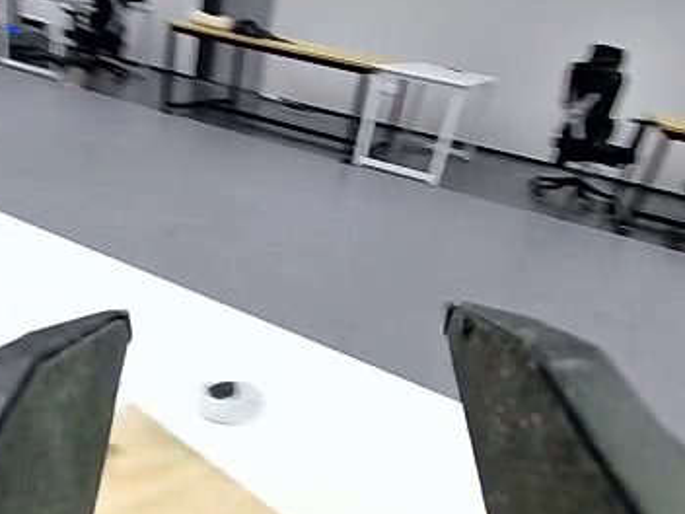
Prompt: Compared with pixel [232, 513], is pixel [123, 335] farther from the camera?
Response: nope

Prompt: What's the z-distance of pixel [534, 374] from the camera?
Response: About 72 millimeters from the camera.

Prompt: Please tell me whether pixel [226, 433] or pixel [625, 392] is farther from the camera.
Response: Pixel [226, 433] is the more distant one.

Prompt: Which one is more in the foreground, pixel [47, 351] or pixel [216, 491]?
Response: pixel [47, 351]

